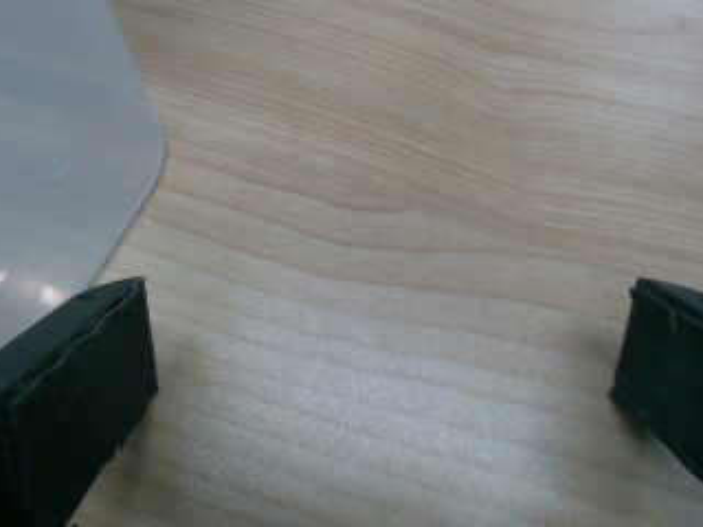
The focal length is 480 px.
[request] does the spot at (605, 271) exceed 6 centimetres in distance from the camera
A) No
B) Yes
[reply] B) Yes
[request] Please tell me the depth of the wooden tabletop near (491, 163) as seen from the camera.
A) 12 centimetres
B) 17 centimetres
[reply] A) 12 centimetres
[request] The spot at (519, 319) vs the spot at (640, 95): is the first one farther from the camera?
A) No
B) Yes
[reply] A) No
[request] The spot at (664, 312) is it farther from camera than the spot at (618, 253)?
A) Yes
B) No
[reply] B) No
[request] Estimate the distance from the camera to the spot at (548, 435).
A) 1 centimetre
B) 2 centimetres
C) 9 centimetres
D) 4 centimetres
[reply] C) 9 centimetres
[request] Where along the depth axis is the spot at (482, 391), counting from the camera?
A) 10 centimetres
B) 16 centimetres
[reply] A) 10 centimetres
